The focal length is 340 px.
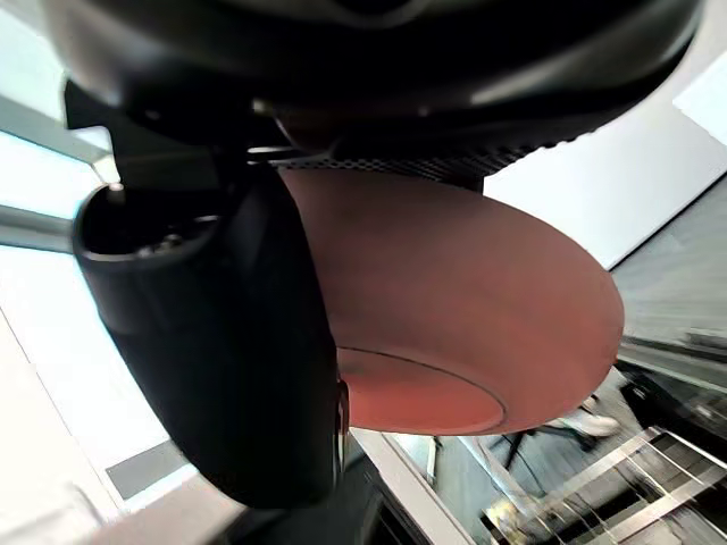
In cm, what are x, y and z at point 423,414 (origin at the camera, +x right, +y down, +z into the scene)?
(2.4, 6.1, 15.5)

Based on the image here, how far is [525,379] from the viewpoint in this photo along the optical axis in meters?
0.096

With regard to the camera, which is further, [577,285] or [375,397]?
[375,397]

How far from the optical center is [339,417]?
9.0cm

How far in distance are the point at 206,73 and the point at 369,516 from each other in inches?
18.94

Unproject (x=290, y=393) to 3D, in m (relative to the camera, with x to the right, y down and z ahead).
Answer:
(-0.014, 0.021, 0.062)

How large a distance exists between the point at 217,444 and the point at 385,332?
1.63 inches

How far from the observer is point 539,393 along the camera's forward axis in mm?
102

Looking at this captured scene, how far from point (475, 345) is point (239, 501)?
6.3 centimetres

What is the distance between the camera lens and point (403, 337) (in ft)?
0.274

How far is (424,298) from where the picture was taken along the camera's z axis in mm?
81

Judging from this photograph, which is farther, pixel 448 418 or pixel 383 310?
pixel 448 418

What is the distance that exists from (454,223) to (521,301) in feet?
0.087

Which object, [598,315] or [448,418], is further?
[448,418]

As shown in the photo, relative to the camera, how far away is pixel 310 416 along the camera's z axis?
0.067 m

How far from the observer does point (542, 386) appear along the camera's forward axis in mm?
100

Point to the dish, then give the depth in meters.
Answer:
[456,329], 0.084 meters

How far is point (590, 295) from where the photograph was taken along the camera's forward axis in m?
0.094
